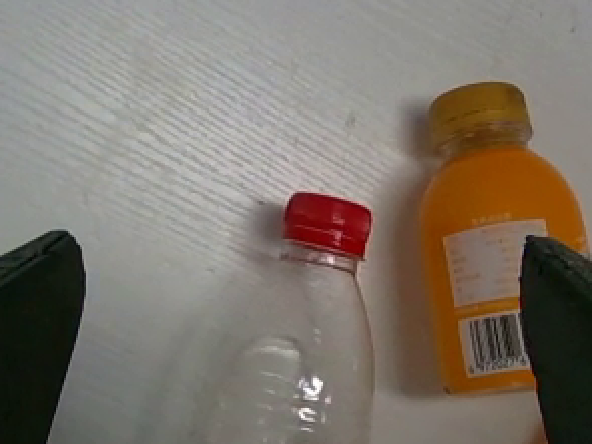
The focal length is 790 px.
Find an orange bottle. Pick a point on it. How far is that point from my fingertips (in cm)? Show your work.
Where the fingertips would meet: pixel (297, 253), depth ≈ 14.9 cm
Orange bottle: pixel (494, 195), depth ≈ 28.6 cm
Forward = object depth - fingertip depth = 28.6 - 14.9 = 13.7 cm
Right of the fingertips ≈ 6.6 cm
Down from the fingertips ≈ -0.5 cm
Straight-line distance = √(forward² + right² + down²) = √(13.7² + 6.6² + (-0.5)²) = 15.2 cm
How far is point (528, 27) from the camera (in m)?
0.359
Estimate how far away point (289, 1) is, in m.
0.326
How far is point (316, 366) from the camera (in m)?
0.268
